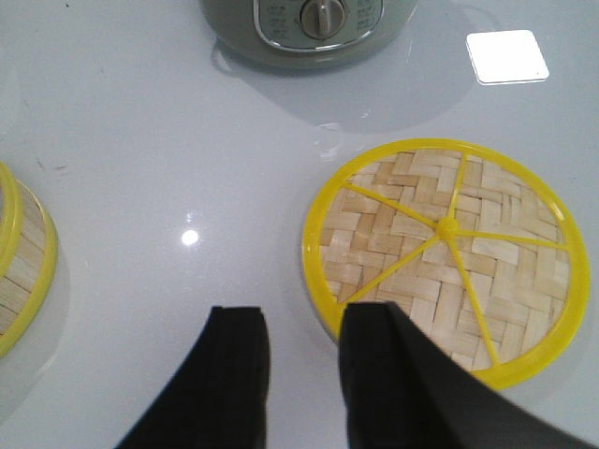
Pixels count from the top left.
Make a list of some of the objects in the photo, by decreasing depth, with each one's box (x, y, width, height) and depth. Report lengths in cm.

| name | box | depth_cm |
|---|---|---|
| white square | [466, 30, 83, 54] | 50.3 |
| yellow bamboo steamer lid | [0, 163, 57, 193] | 36.8 |
| yellow bamboo steamer lid | [302, 139, 288, 249] | 34.6 |

